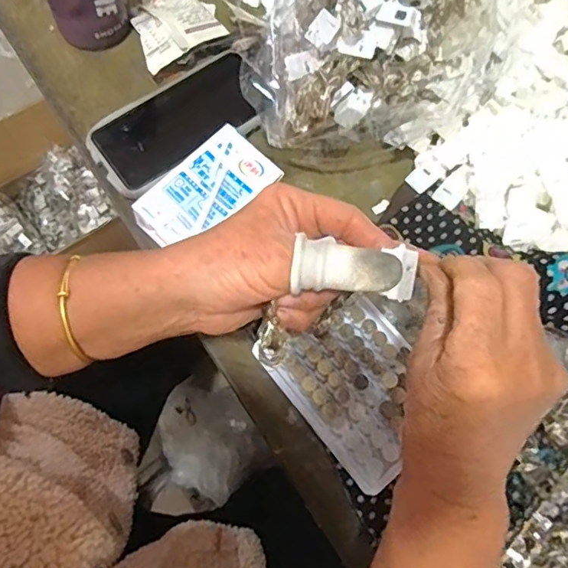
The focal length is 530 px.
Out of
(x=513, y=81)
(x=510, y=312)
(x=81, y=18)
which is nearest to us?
(x=510, y=312)

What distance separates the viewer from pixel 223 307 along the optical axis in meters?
0.28

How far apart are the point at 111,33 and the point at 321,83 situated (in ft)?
0.69

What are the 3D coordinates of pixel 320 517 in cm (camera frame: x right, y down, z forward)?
(2.4, 16.6, 40.2)

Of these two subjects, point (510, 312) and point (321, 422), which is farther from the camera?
point (321, 422)

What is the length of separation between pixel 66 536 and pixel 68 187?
0.81 metres

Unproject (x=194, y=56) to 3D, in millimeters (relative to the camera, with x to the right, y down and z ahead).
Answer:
(-84, -211, 461)

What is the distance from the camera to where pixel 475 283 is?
26.8 centimetres

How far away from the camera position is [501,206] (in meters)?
0.44

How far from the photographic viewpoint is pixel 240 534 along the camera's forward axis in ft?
1.78

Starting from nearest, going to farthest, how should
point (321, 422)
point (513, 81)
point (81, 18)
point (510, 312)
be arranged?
1. point (510, 312)
2. point (321, 422)
3. point (81, 18)
4. point (513, 81)

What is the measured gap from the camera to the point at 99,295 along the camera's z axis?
27.5 cm

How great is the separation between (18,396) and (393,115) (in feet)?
1.46

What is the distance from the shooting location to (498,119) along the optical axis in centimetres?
45.5

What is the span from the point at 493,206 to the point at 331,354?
178 millimetres

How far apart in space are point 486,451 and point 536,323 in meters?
0.07

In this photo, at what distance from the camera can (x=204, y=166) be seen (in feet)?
1.34

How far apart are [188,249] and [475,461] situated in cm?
17.7

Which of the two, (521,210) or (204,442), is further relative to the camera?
(204,442)

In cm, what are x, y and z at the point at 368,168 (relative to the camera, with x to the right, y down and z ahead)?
(7.5, -10.7, 48.1)

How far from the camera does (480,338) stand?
0.843ft

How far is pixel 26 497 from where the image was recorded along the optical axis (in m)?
0.27

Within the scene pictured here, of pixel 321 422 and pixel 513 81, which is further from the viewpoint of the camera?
pixel 513 81
